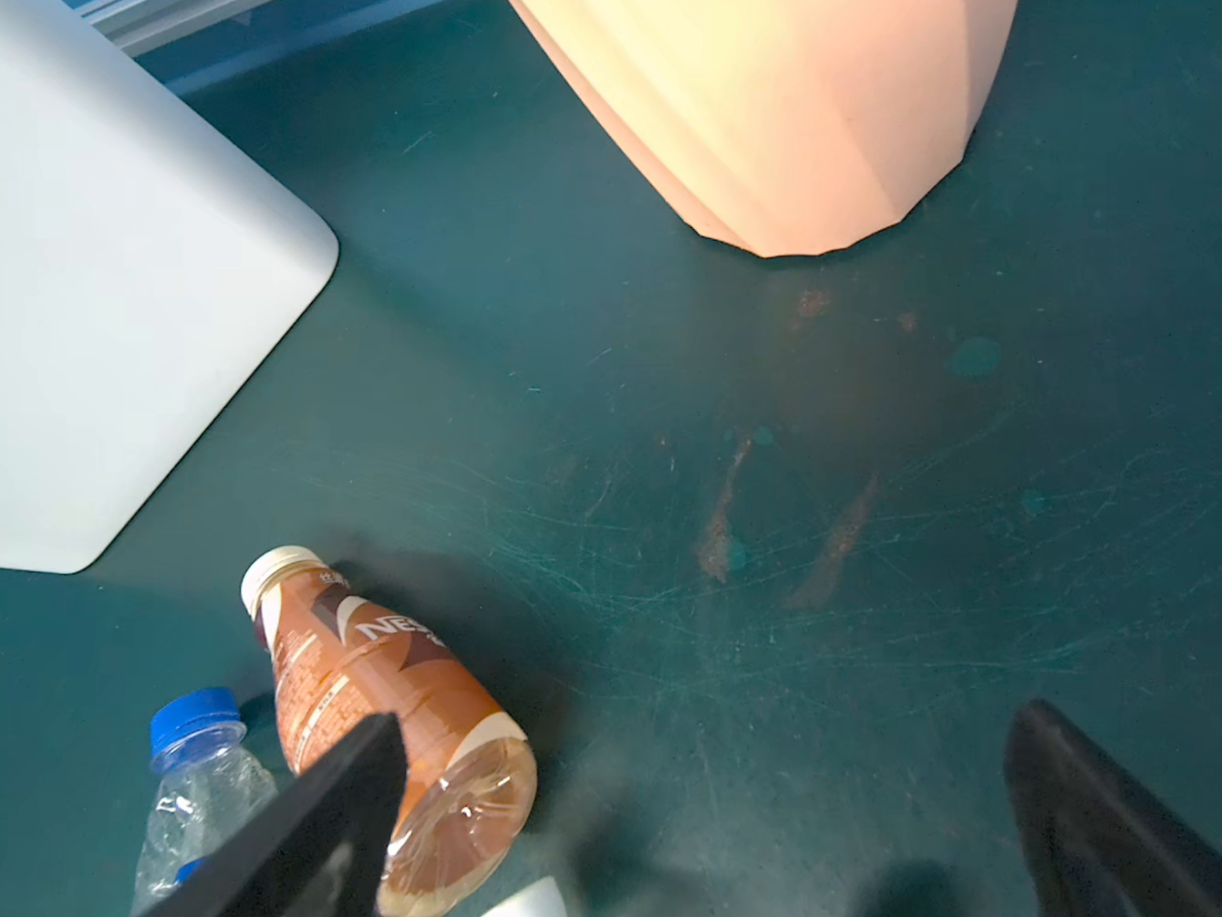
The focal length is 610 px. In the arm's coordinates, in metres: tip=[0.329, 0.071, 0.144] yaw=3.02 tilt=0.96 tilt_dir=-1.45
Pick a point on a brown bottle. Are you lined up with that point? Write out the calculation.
Brown bottle: at (360, 661)
Where the gripper would land if lowered straight down: (803, 733)
Gap right in the picture ≈ -0.141 m
Gap up in the picture ≈ 0.021 m
Picture right, in the arm's axes = (cos(yaw), sin(yaw)) = (cos(3.02), sin(3.02)) = (-0.993, 0.121)
Picture up, in the arm's axes = (-sin(yaw), cos(yaw)) = (-0.121, -0.993)
Move = gap right × picture right + gap up × picture up = -0.141 × (-0.993, 0.121) + 0.021 × (-0.121, -0.993) = (0.137, -0.038) m
Target = tip + move = (0.329, 0.071) + (0.137, -0.038) = (0.466, 0.033) m
Length of the move = √(0.137² + (-0.038)²) = 0.142 m
Lined up (within 0.02 m)? 0.142 ≥ 0.02, so no
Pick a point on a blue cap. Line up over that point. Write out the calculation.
Blue cap: at (196, 711)
Where the gripper would land if lowered straight down: (803, 733)
Gap right in the picture ≈ -0.255 m
Gap up in the picture ≈ 0.009 m
Picture right, in the arm's axes = (cos(yaw), sin(yaw)) = (cos(3.02), sin(3.02)) = (-0.993, 0.121)
Picture up, in the arm's axes = (-sin(yaw), cos(yaw)) = (-0.121, -0.993)
Move = gap right × picture right + gap up × picture up = -0.255 × (-0.993, 0.121) + 0.009 × (-0.121, -0.993) = (0.252, -0.040) m
Target = tip + move = (0.329, 0.071) + (0.252, -0.040) = (0.581, 0.031) m
Length of the move = √(0.252² + (-0.040)²) = 0.255 m
Lined up already (within 0.02 m)? 0.255 ≥ 0.02, so no
